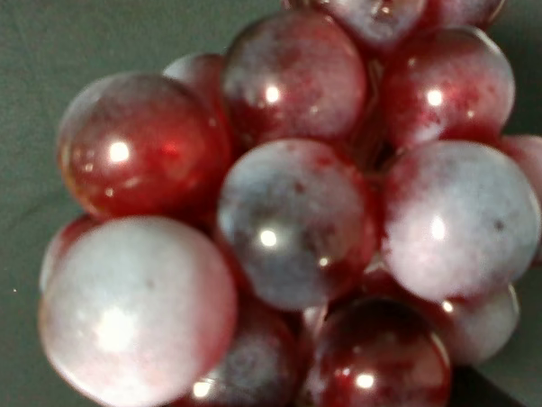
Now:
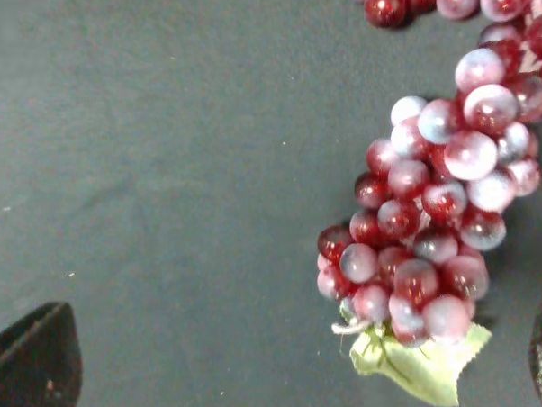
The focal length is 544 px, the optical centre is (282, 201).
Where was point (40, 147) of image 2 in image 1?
out of view
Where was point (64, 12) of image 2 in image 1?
out of view
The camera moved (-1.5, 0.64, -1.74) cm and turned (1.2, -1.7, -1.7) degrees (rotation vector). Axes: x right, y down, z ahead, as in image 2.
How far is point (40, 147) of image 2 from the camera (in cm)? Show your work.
In image 1: out of view, so can't triangulate
Estimated depth ≈ 30.0 cm
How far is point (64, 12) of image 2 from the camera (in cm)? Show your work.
In image 1: out of view, so can't triangulate
Estimated depth ≈ 27.9 cm
